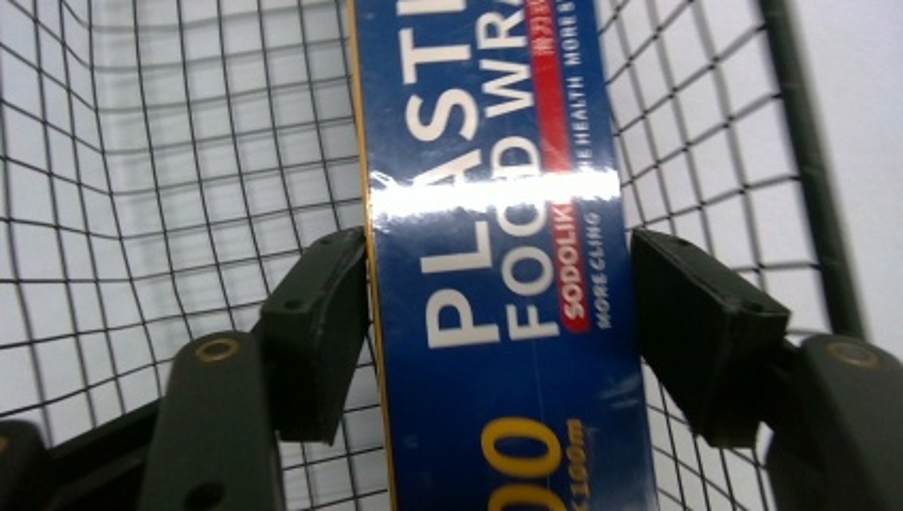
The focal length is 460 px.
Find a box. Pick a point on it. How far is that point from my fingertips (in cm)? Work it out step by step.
Where the fingertips would meet: at (493, 263), depth ~ 11.2 cm
Box: at (518, 429), depth ~ 7.6 cm
Ahead = object depth - fingertip depth = 7.6 - 11.2 = -3.6 cm
Right of the fingertips ~ 0.1 cm
Down from the fingertips ~ 2.7 cm
Total distance = sqrt(ahead**2 + right**2 + down**2) = sqrt((-3.6)**2 + 0.1**2 + 2.7**2) = 4.5 cm
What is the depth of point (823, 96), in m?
0.16
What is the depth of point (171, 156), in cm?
15.2
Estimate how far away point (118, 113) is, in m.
0.15
